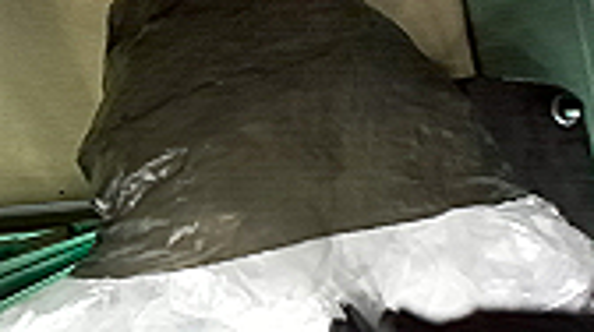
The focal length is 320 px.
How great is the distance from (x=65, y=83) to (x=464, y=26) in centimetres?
95.2

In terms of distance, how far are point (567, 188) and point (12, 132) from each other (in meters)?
0.981

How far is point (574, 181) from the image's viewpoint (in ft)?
1.761

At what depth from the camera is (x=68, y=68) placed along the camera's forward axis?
622 millimetres

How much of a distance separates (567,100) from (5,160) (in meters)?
0.990

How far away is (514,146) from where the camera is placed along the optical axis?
0.532m

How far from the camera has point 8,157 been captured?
23.10 inches

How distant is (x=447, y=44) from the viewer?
84.5cm

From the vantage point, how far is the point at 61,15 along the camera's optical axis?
618 mm

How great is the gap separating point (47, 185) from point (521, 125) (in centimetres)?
85.6

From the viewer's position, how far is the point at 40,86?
60.3 centimetres

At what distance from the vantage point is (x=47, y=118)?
610 millimetres

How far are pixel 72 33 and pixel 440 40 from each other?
0.842m

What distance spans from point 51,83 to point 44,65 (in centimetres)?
3.4

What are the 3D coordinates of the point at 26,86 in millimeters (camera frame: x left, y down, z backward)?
(504, -148, -597)

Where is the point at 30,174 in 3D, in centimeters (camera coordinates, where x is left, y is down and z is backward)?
(49.8, 1.7, -59.8)

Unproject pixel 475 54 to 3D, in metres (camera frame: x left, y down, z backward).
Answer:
(-0.479, -0.298, -0.860)

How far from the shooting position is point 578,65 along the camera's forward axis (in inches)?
25.82
